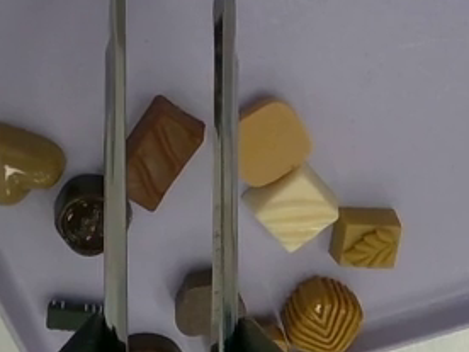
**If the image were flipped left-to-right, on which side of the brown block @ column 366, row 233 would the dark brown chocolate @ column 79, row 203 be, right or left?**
right

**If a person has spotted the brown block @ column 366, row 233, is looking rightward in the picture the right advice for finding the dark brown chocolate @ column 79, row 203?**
no

